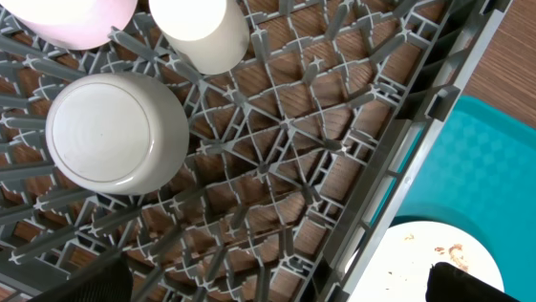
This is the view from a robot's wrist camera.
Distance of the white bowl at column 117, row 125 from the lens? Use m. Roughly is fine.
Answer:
Approximately 0.25 meters.
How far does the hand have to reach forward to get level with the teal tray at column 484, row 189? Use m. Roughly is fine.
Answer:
Approximately 0.23 meters.
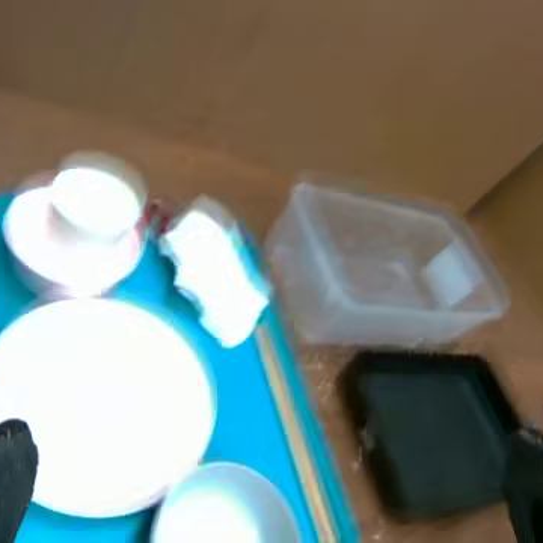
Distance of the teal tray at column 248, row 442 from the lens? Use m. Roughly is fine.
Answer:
Approximately 0.46 meters.
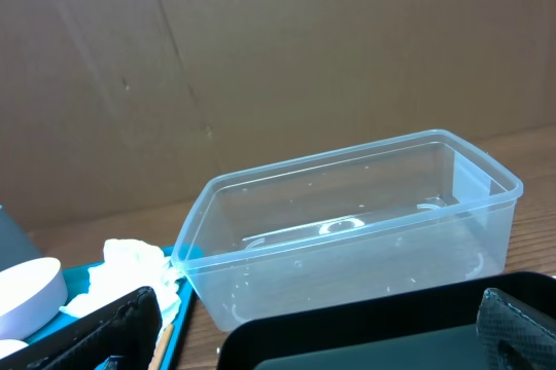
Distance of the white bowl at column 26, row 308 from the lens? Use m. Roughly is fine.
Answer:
Approximately 0.35 meters.
